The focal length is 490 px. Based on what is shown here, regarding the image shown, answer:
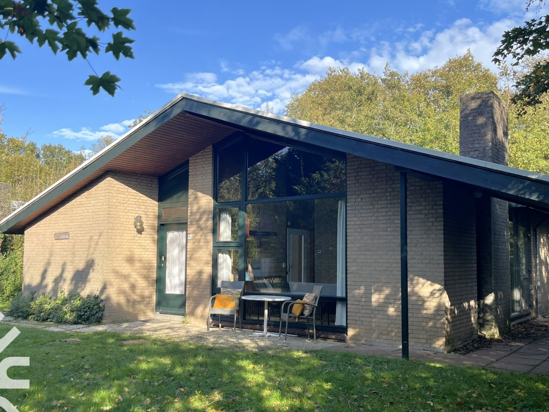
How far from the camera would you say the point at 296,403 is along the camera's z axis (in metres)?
4.94

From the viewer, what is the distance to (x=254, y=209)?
10.5m

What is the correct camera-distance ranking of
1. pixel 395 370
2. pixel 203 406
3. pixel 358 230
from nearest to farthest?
1. pixel 203 406
2. pixel 395 370
3. pixel 358 230

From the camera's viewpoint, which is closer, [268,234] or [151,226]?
[268,234]

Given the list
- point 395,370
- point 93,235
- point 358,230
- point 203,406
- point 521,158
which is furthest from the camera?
point 521,158

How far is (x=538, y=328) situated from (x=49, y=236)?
39.6 feet

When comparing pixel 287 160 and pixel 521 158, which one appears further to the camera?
pixel 521 158

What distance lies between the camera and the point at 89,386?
219 inches

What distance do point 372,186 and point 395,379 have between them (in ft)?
12.1

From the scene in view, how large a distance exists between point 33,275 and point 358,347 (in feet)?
30.2

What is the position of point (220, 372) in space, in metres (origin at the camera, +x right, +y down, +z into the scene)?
(-0.69, 2.13, 6.20)

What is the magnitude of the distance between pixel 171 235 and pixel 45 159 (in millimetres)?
36986

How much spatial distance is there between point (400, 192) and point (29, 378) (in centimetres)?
543

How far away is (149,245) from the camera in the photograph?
12.3 m

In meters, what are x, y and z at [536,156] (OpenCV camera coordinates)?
(11.09, -2.09, 20.44)

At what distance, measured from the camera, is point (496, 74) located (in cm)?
2855

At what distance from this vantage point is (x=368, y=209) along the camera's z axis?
337 inches

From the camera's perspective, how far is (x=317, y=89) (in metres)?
33.5

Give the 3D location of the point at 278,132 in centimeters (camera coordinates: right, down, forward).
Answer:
(8, -127, 851)

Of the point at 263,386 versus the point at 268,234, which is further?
the point at 268,234

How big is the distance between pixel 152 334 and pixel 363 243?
175 inches

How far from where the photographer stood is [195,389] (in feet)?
17.9

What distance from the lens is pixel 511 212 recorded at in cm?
1139
